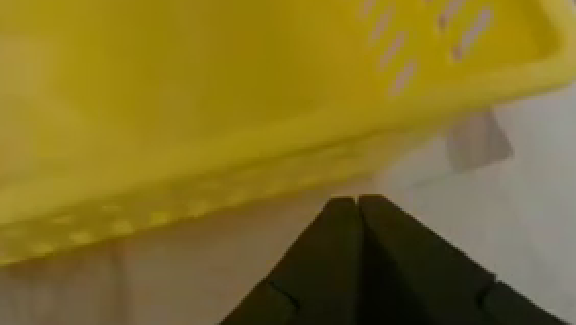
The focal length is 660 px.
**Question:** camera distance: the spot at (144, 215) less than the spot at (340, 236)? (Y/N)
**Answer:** N.

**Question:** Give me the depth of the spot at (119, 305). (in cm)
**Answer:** About 13.0 cm from the camera.

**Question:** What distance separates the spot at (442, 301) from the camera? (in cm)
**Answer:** Somewhere near 7.0 cm.

